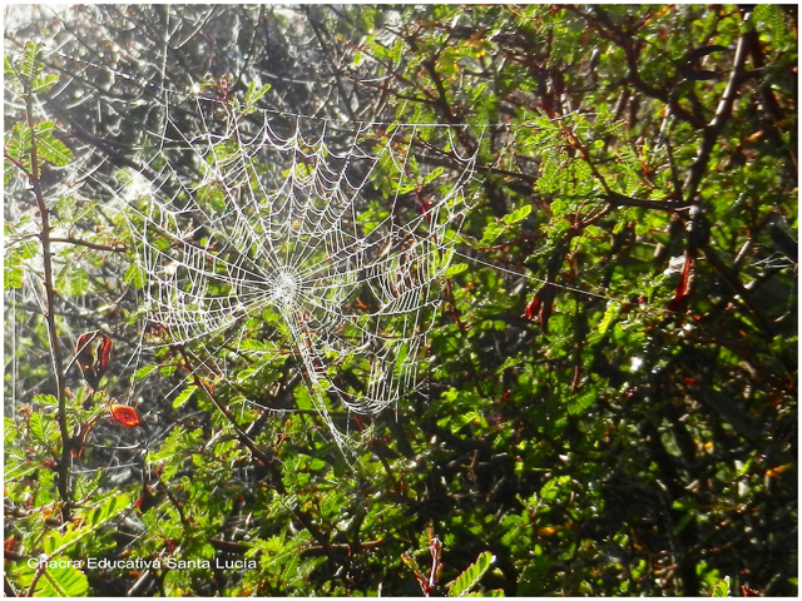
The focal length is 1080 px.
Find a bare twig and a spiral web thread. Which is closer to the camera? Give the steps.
Bare twig: pixel (50, 313), depth ~ 68.4 cm
Spiral web thread: pixel (303, 244), depth ~ 76.3 cm
Comparison: 68.4 < 76.3
Closer: bare twig
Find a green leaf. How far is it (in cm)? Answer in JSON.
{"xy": [471, 575], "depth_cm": 58.1}
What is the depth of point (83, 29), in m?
0.771
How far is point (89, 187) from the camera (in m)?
0.738
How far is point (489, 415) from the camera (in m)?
0.708
